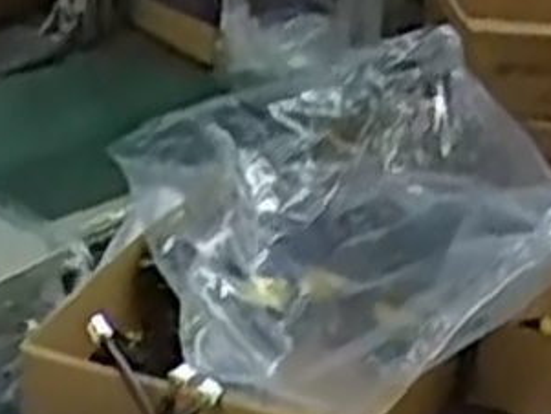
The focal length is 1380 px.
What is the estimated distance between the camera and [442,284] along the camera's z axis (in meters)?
0.67

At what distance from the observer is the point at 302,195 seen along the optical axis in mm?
773

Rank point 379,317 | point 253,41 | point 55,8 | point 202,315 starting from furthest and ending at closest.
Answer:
1. point 55,8
2. point 253,41
3. point 379,317
4. point 202,315

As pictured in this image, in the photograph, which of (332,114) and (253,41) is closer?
(332,114)

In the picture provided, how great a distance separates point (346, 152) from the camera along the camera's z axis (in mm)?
771

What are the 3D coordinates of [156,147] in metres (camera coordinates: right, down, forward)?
(-0.068, -0.034, 0.787)

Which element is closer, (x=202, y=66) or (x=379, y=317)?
(x=379, y=317)

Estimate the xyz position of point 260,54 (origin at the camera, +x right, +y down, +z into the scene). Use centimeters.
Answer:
(-1.1, -11.8, 107.0)

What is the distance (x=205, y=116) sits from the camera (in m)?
0.78

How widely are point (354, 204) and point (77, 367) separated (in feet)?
0.65

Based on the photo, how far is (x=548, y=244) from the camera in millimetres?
597

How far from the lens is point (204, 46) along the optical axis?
1.19 m

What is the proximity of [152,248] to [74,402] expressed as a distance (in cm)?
13.3

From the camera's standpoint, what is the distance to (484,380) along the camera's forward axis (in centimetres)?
71.9

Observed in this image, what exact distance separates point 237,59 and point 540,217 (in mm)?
503

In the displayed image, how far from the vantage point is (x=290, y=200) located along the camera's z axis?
771 millimetres

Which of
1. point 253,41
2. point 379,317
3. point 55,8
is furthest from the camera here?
point 55,8

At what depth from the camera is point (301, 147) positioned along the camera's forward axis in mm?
760

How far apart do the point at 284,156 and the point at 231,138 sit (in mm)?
31

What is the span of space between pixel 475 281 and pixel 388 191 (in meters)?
0.09

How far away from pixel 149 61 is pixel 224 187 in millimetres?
511

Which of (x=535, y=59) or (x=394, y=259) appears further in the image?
(x=535, y=59)

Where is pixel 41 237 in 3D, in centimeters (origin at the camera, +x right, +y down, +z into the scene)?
(-12.2, 1.6, 71.3)
